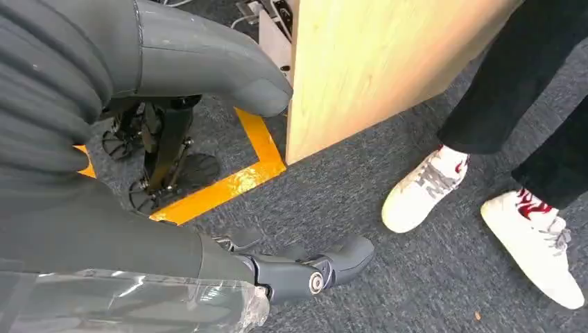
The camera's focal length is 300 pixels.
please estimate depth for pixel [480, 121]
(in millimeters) 674
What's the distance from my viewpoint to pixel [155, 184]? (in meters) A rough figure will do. 0.70
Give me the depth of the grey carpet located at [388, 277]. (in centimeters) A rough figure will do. 77
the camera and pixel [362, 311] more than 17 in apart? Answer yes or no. yes
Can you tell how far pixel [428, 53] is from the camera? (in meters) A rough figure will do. 0.67
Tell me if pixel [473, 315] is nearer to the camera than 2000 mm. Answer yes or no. yes
